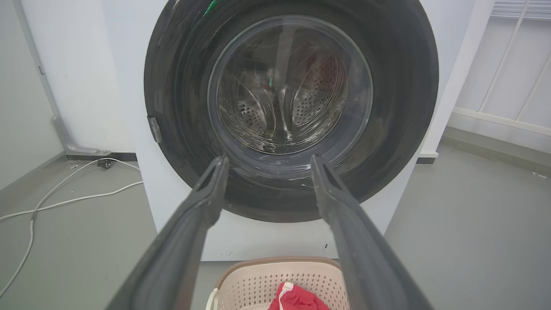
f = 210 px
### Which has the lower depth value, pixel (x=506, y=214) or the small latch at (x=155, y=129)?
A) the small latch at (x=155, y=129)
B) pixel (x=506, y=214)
A)

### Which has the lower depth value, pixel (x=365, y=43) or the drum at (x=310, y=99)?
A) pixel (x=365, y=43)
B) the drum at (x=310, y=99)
A)

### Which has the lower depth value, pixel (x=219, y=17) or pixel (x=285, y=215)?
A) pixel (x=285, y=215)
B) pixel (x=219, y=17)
B)

